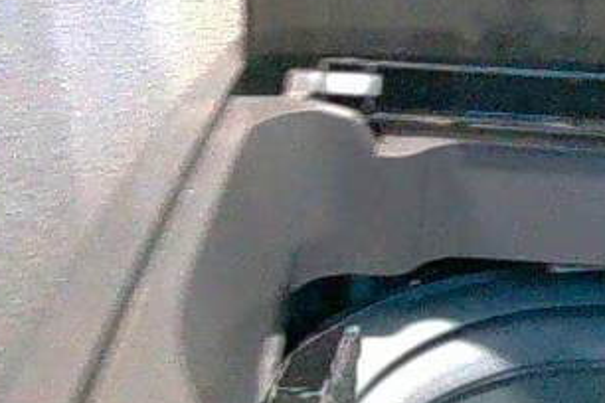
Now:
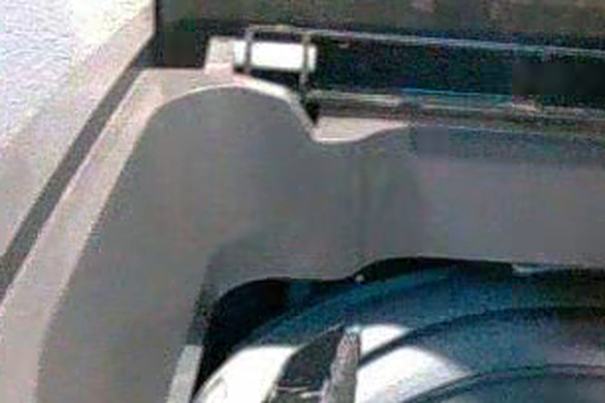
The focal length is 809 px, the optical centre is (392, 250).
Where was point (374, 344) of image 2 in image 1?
[424, 338]
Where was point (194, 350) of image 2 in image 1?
[278, 338]
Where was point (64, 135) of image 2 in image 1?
[175, 150]
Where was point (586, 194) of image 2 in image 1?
out of view
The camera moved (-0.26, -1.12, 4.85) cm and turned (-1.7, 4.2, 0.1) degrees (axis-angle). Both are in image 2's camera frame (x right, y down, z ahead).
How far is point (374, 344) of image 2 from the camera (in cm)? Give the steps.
Same point in image 1: (424, 338)
Lens distortion: small
Corrected for the turn = (424, 338) rotated by (1.7, -4.2, -0.1) degrees = (365, 314)
Parallax in y = 314 - 344 = -30 px
Pixels from centre = 314 - 250 = 64 px
Depth = (focal length * move down - pixels from centre * move ahead) / parallax = (809 * (-1.12) - 64 * 4.85) / (-30) = (-906.08 - 310.4) / (-30) = -1216.48 / (-30) = 40.5 cm
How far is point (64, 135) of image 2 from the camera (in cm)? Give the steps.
Same point in image 1: (175, 150)
Lens distortion: small
Corrected for the turn = (175, 150) rotated by (1.7, -4.2, -0.1) degrees = (109, 123)
Parallax in x = 109 - 64 = 45 px
Pixels from centre = 109 - 392 = -283 px
Depth = (focal length * move right - pixels from centre * move ahead) / parallax = (809 * (-0.26) - (-283) * 4.85) / 45 = (-210.34 - (-1372.55)) / 45 = 1162.21 / 45 = 25.8 cm
